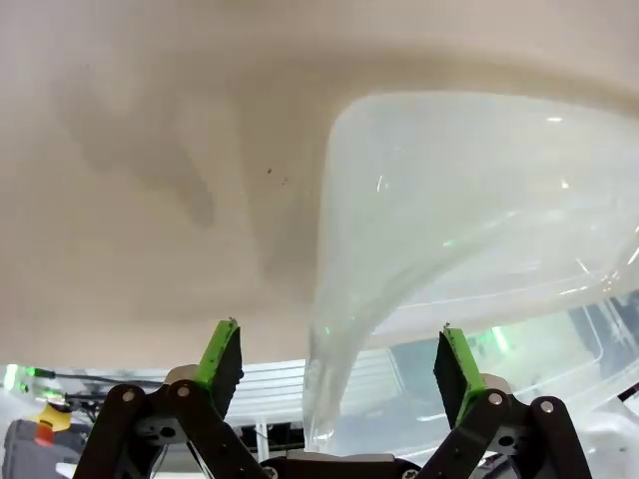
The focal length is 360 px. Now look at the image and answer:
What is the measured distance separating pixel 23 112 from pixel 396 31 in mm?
154

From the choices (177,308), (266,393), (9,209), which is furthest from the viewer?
(266,393)

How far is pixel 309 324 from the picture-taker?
226 mm

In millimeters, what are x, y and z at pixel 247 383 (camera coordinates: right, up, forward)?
(-118, -226, 552)

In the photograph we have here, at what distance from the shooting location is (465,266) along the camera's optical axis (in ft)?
0.709

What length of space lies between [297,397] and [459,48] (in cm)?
60.5

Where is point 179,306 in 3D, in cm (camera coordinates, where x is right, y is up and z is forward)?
(-8.1, -3.6, 19.6)

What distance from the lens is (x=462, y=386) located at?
11.3cm

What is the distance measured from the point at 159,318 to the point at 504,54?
9.06 inches

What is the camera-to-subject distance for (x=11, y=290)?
0.539 ft

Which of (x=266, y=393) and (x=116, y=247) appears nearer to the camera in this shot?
(x=116, y=247)

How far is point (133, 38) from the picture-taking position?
102 millimetres

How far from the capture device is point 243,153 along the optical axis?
143 mm

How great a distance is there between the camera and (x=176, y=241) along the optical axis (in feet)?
0.546

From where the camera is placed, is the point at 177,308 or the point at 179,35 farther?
the point at 177,308

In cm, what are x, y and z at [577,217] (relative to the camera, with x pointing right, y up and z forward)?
(17.9, 1.9, 20.6)

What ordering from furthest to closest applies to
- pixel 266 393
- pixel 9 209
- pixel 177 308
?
pixel 266 393
pixel 177 308
pixel 9 209

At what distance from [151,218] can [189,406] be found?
93mm

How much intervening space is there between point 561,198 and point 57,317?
0.329 m

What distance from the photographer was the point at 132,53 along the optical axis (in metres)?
0.106

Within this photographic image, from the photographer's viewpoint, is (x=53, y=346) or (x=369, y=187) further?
(x=53, y=346)

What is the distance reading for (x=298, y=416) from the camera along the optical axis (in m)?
0.663

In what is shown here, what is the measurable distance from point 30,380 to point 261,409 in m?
0.412
